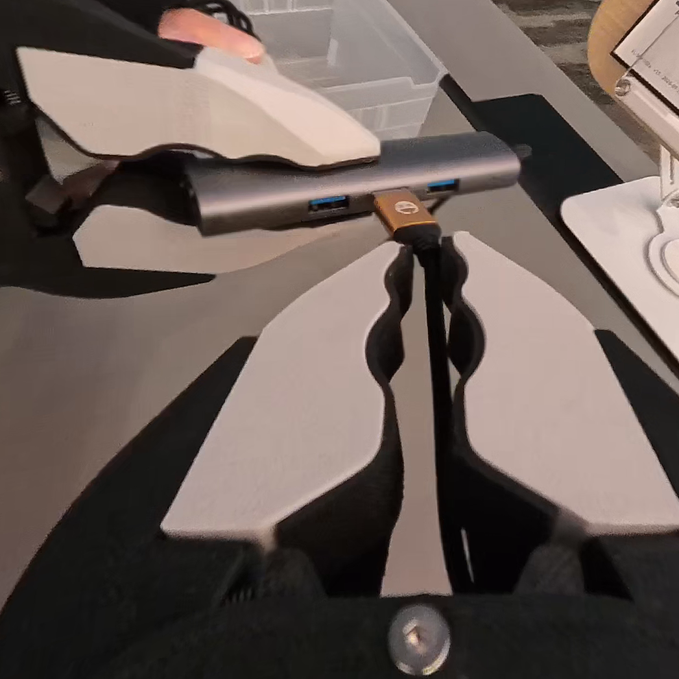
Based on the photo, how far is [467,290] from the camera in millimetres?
104

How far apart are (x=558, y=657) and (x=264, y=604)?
0.029m

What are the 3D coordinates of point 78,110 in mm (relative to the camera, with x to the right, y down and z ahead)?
(-66, -61, 144)

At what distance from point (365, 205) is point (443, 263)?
0.155ft

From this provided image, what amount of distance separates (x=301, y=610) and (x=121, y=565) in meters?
0.024

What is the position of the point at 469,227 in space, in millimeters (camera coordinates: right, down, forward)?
(117, -99, 433)

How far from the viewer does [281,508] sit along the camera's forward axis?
0.071m

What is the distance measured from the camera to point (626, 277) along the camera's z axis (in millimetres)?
409

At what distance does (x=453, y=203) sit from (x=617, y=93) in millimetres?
160

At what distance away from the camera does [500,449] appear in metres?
0.073

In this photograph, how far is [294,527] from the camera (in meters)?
0.070

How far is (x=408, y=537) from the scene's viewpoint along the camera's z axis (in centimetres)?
30.7

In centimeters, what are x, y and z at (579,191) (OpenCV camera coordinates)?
(23.9, -14.7, 46.7)

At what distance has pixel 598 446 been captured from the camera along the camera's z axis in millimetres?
71

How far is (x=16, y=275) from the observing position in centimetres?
18.3

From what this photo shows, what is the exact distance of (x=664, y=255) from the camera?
0.416 meters
